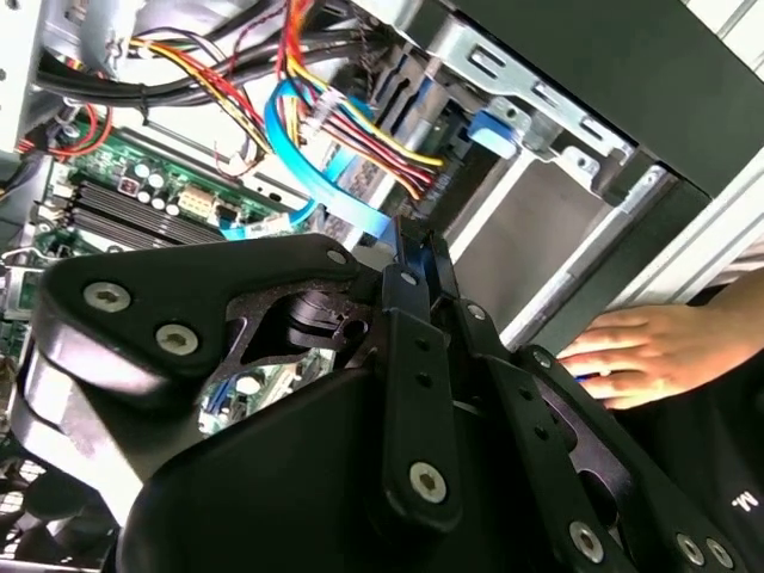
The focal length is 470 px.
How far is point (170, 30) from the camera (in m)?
0.246
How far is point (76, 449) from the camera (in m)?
0.072
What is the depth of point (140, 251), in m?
0.082
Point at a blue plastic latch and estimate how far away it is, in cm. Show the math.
Location: (492, 134)
Endpoints: (472, 122), (515, 147)
Size in pixels = sqrt((515 - 472)**2 + (147 - 122)**2) = 50 px
Actual size ~ 1.7 cm
Distance = focal length * actual size / size in pixels = 470 * 1.7 / 50 = 16.0 cm
